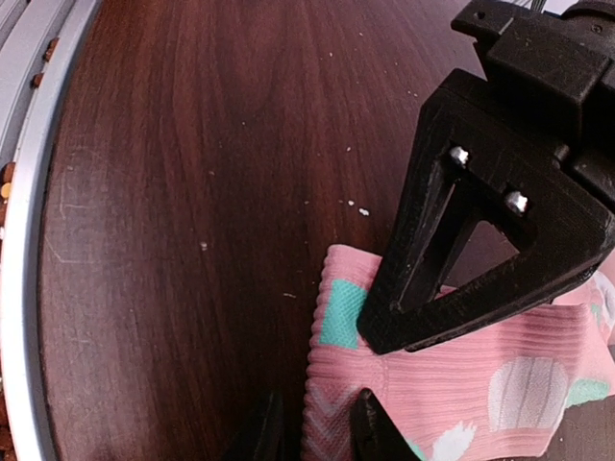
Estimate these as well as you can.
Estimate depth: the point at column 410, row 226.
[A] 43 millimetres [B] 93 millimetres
B
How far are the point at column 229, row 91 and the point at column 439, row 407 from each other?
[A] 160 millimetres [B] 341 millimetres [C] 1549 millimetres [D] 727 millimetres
A
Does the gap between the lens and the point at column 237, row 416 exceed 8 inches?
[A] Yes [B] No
B
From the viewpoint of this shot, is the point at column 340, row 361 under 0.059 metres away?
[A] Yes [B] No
B
